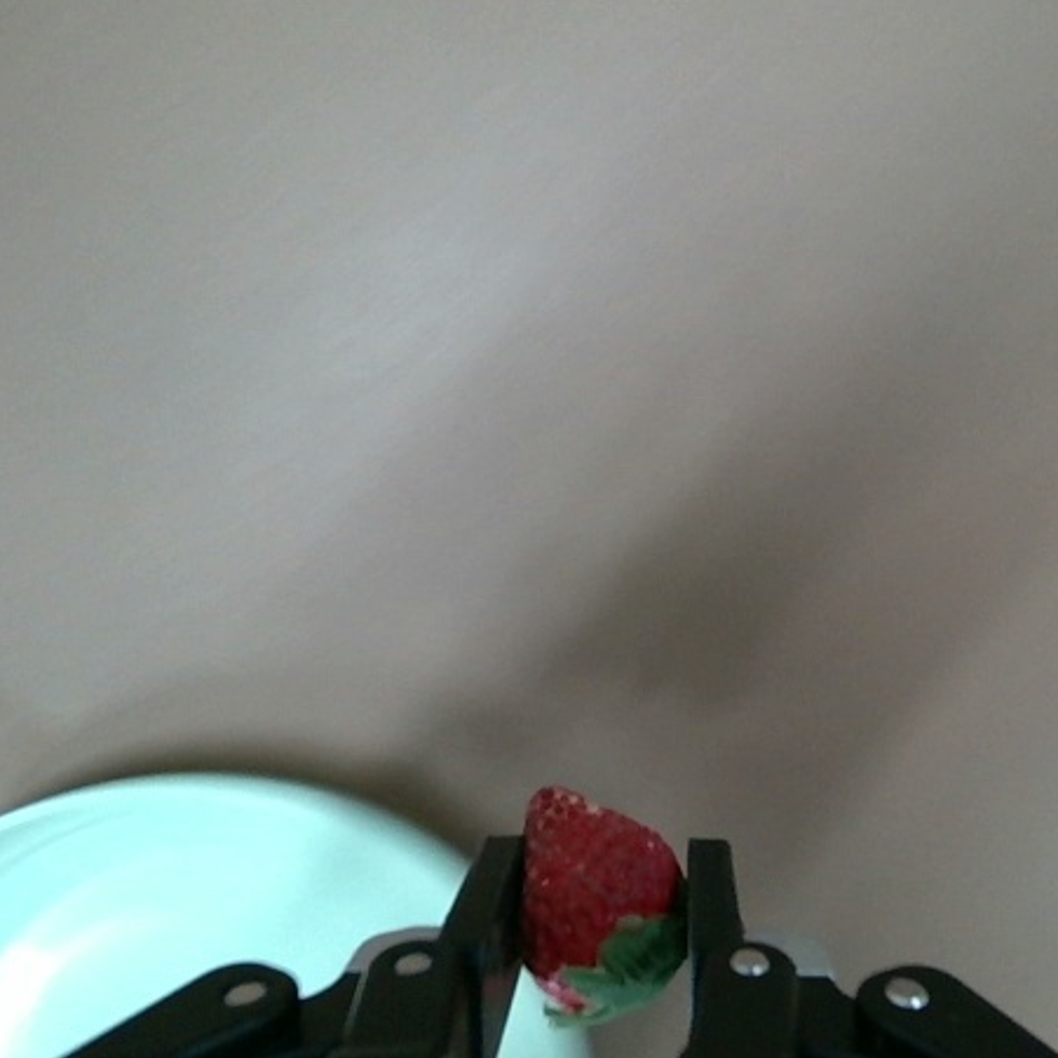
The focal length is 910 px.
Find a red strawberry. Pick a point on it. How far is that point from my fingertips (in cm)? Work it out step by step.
Where the fingertips would meet: pixel (602, 891), depth ≈ 16.4 cm
Red strawberry: pixel (601, 899), depth ≈ 14.3 cm
Forward = object depth − fingertip depth = 14.3 − 16.4 = -2.1 cm
Right of the fingertips ≈ 0.1 cm
Down from the fingertips ≈ -0.7 cm
Total distance = √(forward² + right² + down²) = √((-2.1)² + 0.1² + (-0.7)²) = 2.2 cm
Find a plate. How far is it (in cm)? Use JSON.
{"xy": [50, 923], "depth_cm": 23.9}
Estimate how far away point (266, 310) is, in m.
0.224
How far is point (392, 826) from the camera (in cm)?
23.1
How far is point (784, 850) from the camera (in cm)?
26.7
